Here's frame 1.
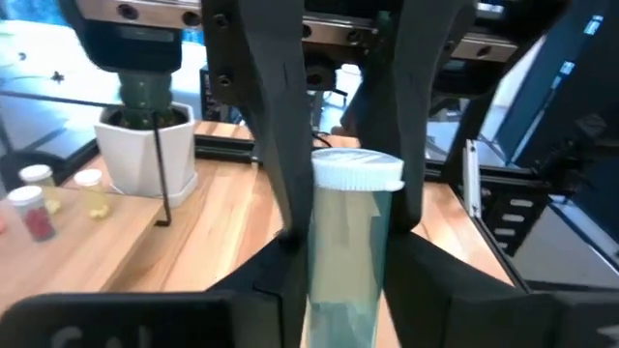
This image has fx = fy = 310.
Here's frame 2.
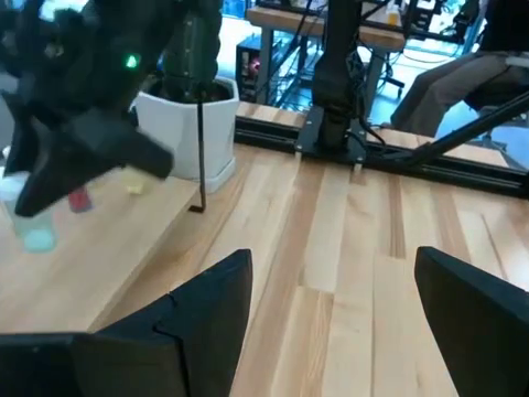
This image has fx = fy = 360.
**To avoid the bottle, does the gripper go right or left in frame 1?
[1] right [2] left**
[1]

